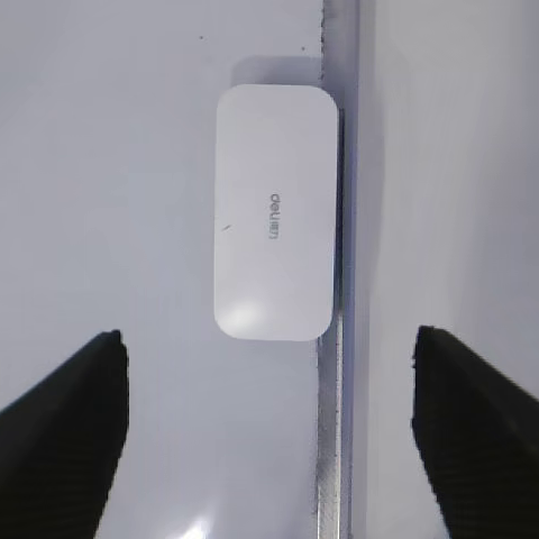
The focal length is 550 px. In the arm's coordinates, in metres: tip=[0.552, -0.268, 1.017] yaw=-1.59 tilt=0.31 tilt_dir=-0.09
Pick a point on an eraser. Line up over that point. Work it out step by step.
Eraser: pixel (275, 212)
Spot straight below the gripper: (256, 261)
Gap right in the image ~ 0.010 m
Gap up in the image ~ 0.025 m
Image right, in the arm's axes = (cos(yaw), sin(yaw)) = (cos(-1.59), sin(-1.59)) = (-0.019, -1.000)
Image up, in the arm's axes = (-sin(yaw), cos(yaw)) = (1.000, -0.019)
Move = gap right * image right + gap up * image up = 0.010 * (-0.019, -1.000) + 0.025 * (1.000, -0.019) = (0.025, -0.010) m
New position = tip + move = (0.552, -0.268) + (0.025, -0.010) = (0.577, -0.278) m
Length of the move = sqrt(0.025**2 + (-0.010)**2) = 0.027 m
Lined up already (within 0.02 m)? 0.027 >= 0.02, so no
